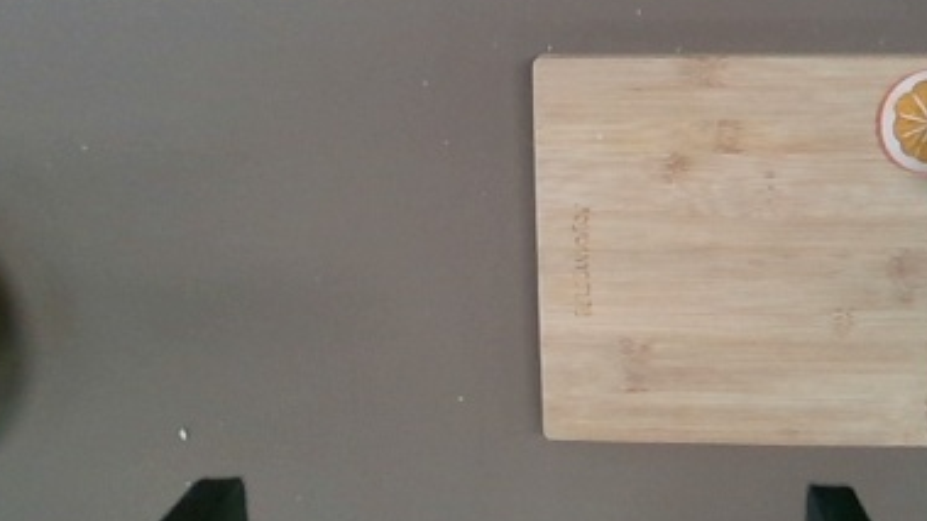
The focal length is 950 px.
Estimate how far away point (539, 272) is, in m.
0.565
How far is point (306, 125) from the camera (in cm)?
56.4
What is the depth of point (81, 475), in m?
0.632
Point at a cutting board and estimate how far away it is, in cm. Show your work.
Location: (788, 245)
Edge pixels: (828, 445), (831, 56)
Size in the image = sqrt((831 - 828)^2 + (445 - 56)^2) = 389 px
Actual size: about 24.0 cm
Depth = focal length * actual size / size in the image = 950 * 24.0 / 389 = 58.6 cm
